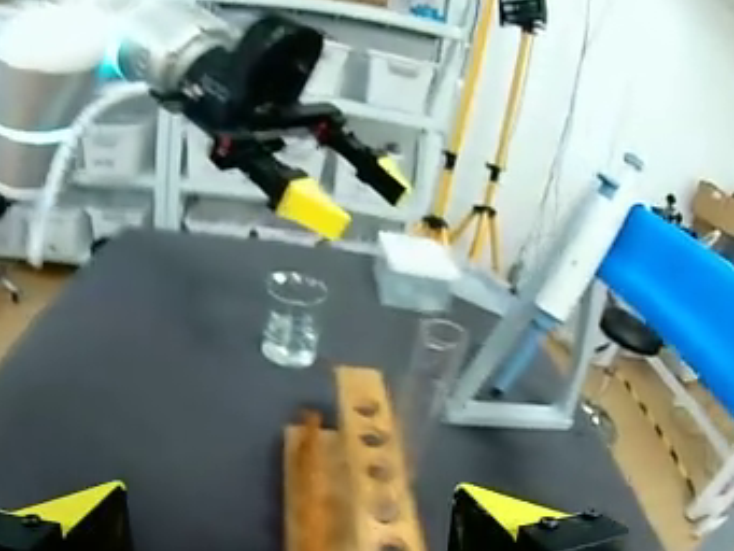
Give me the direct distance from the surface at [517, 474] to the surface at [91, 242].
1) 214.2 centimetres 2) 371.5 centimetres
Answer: 1
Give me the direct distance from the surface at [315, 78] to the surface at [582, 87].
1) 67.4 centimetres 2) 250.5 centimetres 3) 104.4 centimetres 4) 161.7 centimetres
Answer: 4
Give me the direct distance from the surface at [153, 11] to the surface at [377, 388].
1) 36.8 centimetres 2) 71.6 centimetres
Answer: 1
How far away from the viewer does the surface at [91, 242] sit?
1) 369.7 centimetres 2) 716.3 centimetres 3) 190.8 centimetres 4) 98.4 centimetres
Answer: 3
